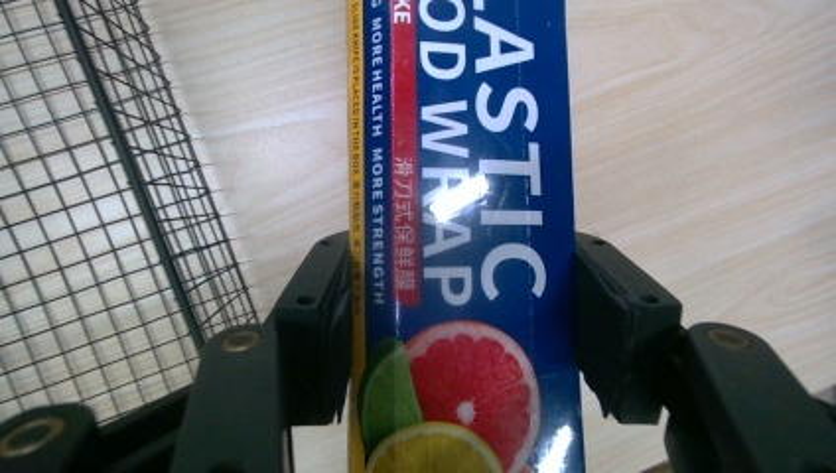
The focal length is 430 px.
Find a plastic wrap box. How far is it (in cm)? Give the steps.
Pixel: (464, 198)
Opposite edges: (352, 236), (573, 235)
Apparent size = √((573 - 352)² + (236 - 235)²) = 221 px
Actual size ≈ 4.4 cm
Distance = focal length × actual size / apparent size = 430 × 4.4 / 221 = 8.6 cm
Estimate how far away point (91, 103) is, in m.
0.199
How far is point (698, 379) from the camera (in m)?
0.061
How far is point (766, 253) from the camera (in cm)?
26.2
